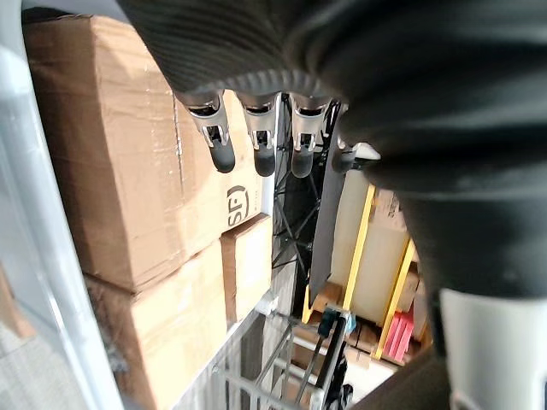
For this image, determine the depth of point [142, 309]. Report lengths in inches. Round it. Say it as you would aloud. twelve inches
For this image, determine the depth of the cardboard boxes located at [112, 171]. Report lengths in inches. Round it. Say it as you would aloud. nine inches
For this image, determine the depth of point [223, 15]. Report lengths in inches. Round it. Say it as you would aloud. two inches
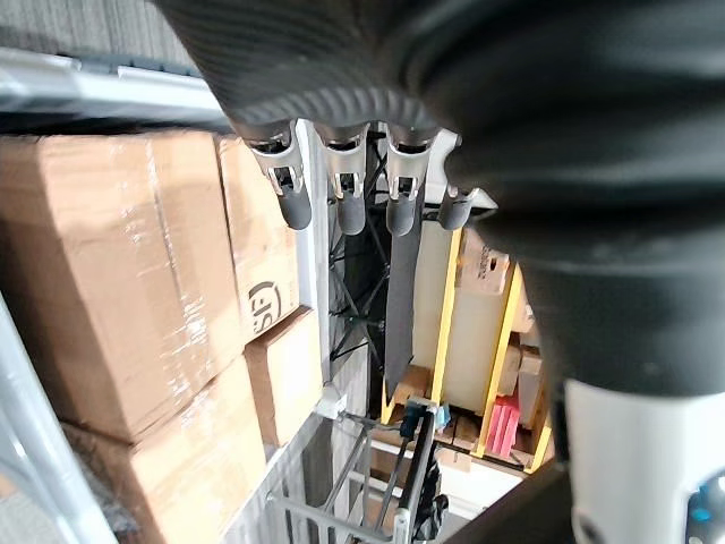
For this image, determine the depth of the cardboard boxes located at [112, 273]. Report lengths in inches. Round it. Say it as you would aloud. eleven inches
For this image, determine the depth of point [116, 388]. Report lengths in inches. Round it. Say it as you would aloud. twelve inches
For this image, determine the depth of point [616, 234]. Report lengths in inches. Round it. Say it as you would aloud. two inches
